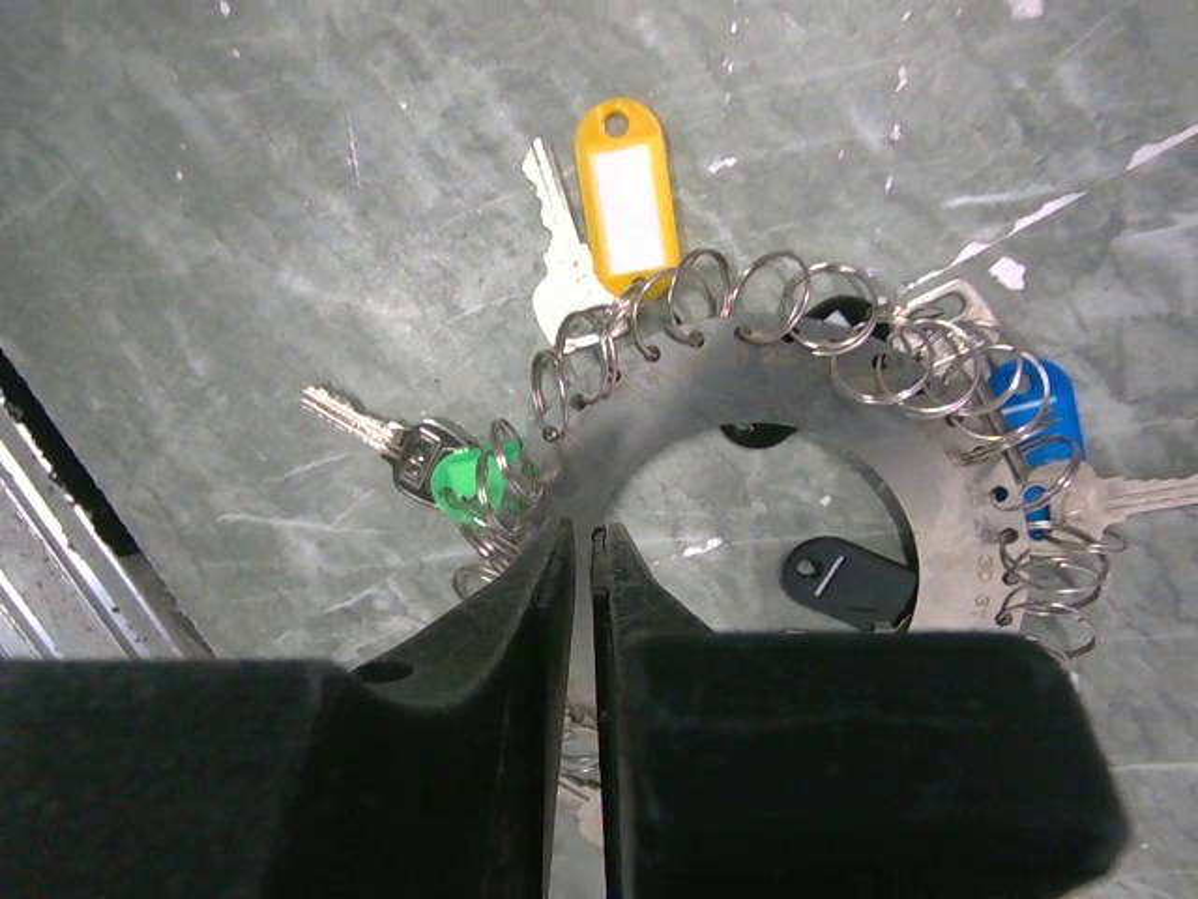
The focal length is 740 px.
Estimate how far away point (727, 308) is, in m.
0.19
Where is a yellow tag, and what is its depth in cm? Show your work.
Location: (618, 139)
Edge pixels: (613, 100), (638, 278)
Size in pixels = sqrt((638 - 613)^2 + (278 - 100)^2) = 180 px
Actual size: about 4.3 cm
Distance from the camera = focal length * actual size / size in pixels = 740 * 4.3 / 180 = 17.7 cm
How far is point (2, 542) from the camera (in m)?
0.23
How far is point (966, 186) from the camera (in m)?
0.17
